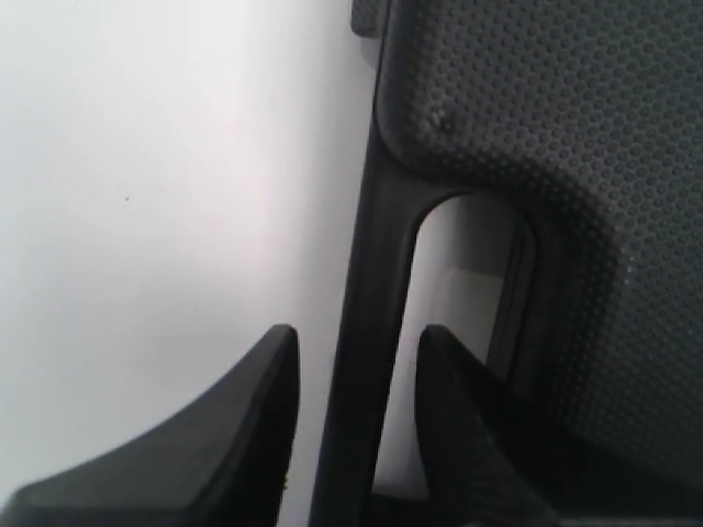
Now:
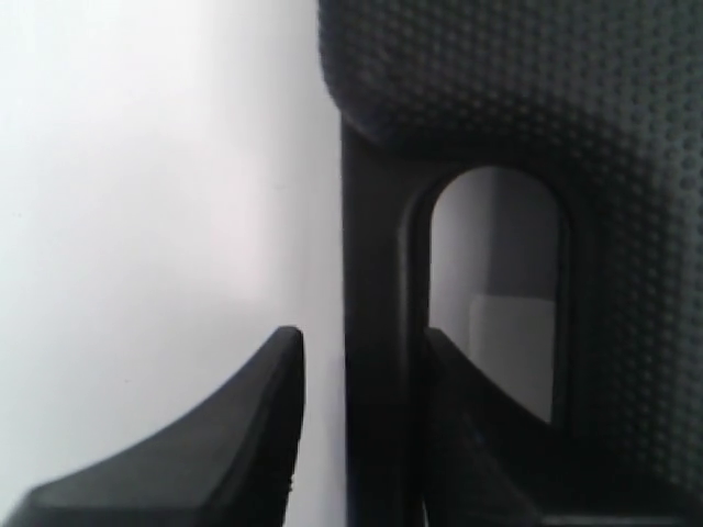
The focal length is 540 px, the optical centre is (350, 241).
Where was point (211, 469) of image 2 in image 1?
on the gripper
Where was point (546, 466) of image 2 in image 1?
on the gripper
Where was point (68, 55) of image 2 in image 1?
out of view
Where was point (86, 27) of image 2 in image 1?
out of view
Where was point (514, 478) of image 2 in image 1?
on the gripper
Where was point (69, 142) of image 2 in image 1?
out of view
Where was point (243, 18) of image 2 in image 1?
out of view
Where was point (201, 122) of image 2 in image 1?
out of view
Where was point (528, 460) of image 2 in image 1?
on the gripper
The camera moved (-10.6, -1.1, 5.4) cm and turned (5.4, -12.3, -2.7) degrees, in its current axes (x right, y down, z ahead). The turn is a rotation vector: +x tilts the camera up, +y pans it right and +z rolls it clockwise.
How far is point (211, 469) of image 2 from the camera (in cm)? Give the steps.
Same point in image 1: it moves with the camera, so can't triangulate
Depth by eye ≈ 6.2 cm
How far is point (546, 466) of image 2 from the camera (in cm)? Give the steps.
Same point in image 1: it moves with the camera, so can't triangulate
Depth by eye ≈ 6.4 cm
